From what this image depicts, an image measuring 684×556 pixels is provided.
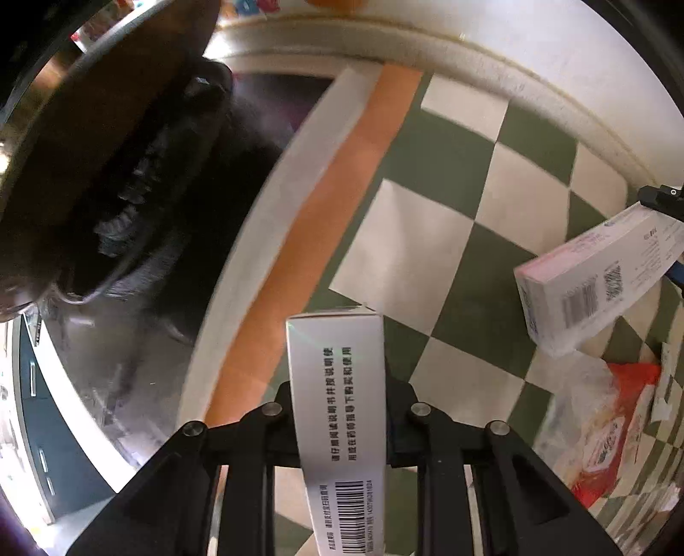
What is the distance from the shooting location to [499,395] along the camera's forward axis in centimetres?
13.4

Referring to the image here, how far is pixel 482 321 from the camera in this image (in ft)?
0.469

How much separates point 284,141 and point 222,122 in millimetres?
66

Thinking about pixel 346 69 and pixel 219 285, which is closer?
pixel 219 285

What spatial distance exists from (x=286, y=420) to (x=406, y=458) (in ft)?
0.133

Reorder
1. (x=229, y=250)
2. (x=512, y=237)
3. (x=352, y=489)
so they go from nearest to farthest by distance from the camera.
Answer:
(x=352, y=489)
(x=512, y=237)
(x=229, y=250)

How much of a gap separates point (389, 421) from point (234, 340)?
11.9 centimetres

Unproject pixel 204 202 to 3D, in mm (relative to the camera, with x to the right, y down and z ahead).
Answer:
(-111, -70, 179)

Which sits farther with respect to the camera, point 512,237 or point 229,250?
point 229,250

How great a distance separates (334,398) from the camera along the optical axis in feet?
0.214

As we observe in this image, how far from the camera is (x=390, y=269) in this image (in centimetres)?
15.5

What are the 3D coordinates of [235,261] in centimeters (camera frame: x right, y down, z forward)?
(-7.4, -1.9, 16.7)

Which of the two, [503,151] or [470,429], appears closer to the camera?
[470,429]

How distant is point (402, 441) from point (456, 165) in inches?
6.81

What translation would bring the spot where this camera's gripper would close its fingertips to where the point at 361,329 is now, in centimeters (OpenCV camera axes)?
(0.5, -2.5, -6.4)

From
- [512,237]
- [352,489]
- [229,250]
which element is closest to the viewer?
[352,489]

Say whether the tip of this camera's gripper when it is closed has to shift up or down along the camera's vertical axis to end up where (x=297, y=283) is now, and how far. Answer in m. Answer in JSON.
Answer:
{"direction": "up", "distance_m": 0.039}

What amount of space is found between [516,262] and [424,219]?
0.068 meters

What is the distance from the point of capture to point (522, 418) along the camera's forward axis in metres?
0.128

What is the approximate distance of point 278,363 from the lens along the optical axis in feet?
0.503

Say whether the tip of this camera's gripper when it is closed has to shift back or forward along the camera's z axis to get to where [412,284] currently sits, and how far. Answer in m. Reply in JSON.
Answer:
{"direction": "forward", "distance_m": 0.022}

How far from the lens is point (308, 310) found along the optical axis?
156 mm

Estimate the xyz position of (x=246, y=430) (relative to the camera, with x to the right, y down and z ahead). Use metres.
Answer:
(-0.029, 0.042, 0.068)

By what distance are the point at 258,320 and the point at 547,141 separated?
281mm

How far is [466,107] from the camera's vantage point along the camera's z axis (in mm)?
167

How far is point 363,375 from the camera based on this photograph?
0.216 feet

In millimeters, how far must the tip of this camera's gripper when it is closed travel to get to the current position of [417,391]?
51
